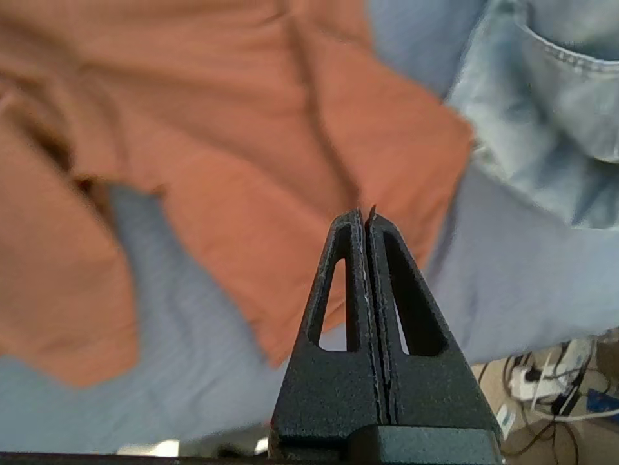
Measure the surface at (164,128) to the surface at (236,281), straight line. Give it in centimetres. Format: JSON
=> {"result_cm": 11.9}
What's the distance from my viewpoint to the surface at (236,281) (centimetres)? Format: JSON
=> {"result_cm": 32.0}
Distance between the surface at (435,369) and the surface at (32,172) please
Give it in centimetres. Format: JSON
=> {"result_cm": 26.3}
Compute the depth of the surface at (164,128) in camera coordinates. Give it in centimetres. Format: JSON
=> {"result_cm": 28.6}
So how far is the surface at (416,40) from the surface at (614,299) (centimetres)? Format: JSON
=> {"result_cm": 43.4}
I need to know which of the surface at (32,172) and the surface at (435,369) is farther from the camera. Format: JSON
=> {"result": "surface at (32,172)"}
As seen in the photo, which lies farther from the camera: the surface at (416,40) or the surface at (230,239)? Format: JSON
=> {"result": "surface at (416,40)"}
